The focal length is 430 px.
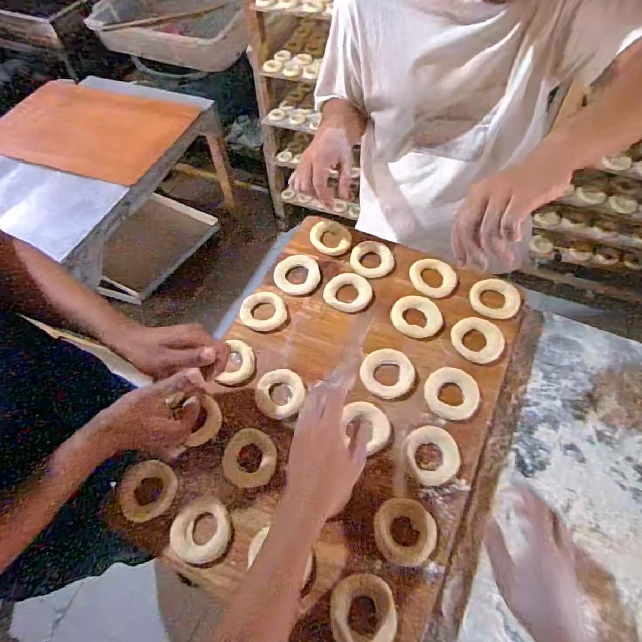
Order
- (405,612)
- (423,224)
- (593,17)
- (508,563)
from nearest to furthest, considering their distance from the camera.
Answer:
1. (508,563)
2. (405,612)
3. (593,17)
4. (423,224)

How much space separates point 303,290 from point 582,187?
122.8 centimetres

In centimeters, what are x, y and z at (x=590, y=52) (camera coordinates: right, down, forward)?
(41.2, -41.0, 65.4)

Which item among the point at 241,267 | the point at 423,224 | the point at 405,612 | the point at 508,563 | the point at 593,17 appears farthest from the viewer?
the point at 241,267

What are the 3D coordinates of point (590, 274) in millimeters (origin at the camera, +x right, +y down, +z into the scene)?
(1062, -182, 1689)

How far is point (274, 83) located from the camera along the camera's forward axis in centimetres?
164.8

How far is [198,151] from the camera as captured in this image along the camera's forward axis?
5.747 feet

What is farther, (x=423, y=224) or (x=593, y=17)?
(x=423, y=224)

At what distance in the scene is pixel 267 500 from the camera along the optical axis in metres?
0.573

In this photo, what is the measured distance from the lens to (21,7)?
6.580ft

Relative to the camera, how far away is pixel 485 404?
0.633 m

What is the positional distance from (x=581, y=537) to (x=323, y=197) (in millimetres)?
612

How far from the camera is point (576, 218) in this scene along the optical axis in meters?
1.543

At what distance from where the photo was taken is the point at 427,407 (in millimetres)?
632

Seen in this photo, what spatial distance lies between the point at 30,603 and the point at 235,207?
1.630 m

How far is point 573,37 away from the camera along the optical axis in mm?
650

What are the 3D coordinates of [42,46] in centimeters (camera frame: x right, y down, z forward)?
(-133.8, -132.2, 205.8)

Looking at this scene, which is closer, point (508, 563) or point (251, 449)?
point (508, 563)

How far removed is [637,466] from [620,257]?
123.7cm

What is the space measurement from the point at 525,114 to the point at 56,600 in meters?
1.773

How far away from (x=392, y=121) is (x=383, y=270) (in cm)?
31.5

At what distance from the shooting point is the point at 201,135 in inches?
67.17
